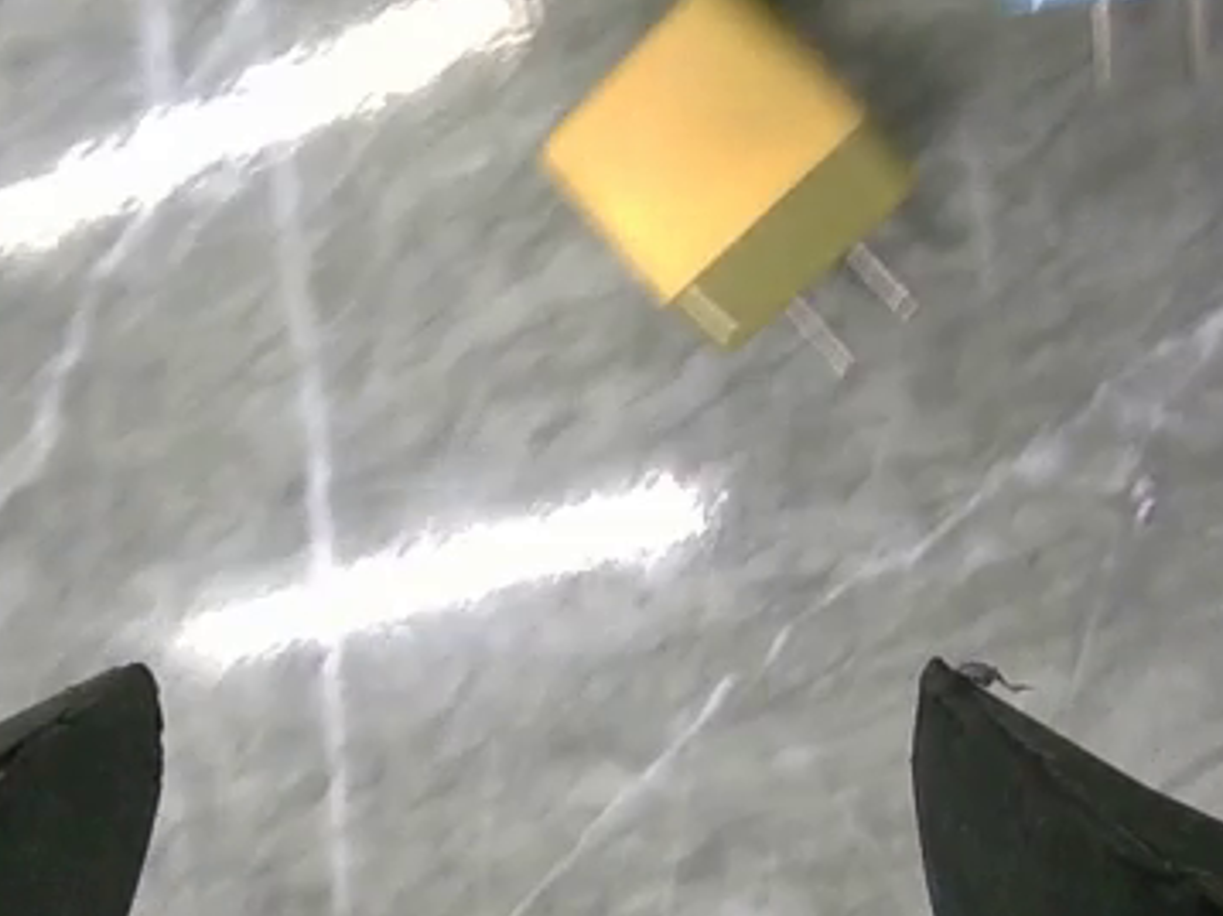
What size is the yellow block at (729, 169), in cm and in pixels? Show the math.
Physical size ≈ 4.4 cm
Edges: (627, 60), (826, 272)
Size in pixels = √((826 − 627)² + (272 − 60)²) = 291 px
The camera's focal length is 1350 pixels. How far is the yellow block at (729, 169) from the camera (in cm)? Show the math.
Depth = focal length × physical size / size in pixels = 1350 × 4.4 / 291 = 20.4 cm
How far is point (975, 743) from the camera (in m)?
0.12
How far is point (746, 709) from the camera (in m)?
0.27
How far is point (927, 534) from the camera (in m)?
0.25
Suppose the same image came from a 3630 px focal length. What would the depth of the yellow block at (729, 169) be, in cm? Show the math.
Depth = focal length × physical size / size in pixels = 3630 × 4.4 / 291 = 54.9 cm
